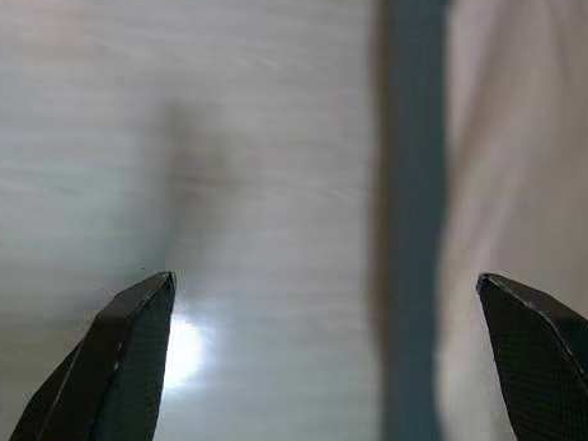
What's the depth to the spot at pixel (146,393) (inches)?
Around 3 in
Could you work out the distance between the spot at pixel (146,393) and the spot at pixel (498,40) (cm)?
Around 36 cm
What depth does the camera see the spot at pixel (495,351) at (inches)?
Around 4 in
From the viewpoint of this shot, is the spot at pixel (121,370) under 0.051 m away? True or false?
False
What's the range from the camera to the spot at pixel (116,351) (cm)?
Around 8 cm
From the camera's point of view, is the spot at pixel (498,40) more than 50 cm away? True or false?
False
